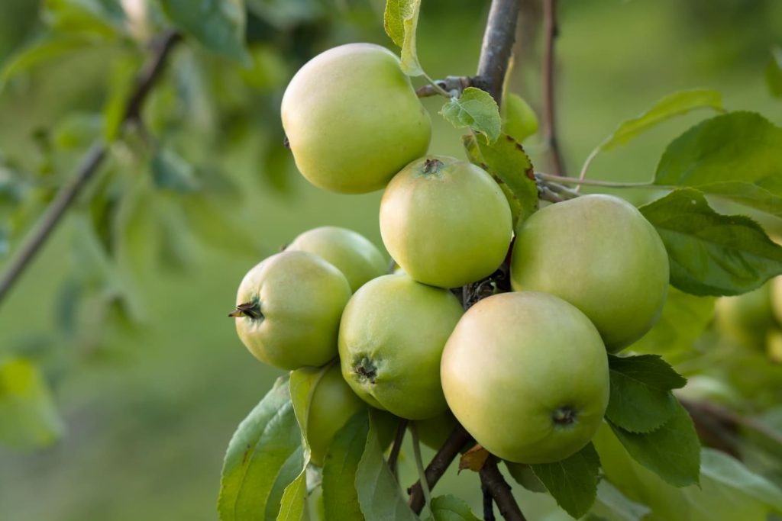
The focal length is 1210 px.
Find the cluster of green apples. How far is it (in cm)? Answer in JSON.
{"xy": [436, 253], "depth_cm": 46.2}
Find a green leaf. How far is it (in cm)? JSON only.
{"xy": [664, 114], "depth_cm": 59.4}
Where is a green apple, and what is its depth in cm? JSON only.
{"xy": [526, 376], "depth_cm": 43.2}
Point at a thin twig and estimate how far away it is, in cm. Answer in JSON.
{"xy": [438, 465], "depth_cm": 50.1}
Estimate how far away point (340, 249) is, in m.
0.53
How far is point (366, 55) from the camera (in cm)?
48.7
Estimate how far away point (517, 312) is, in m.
0.44
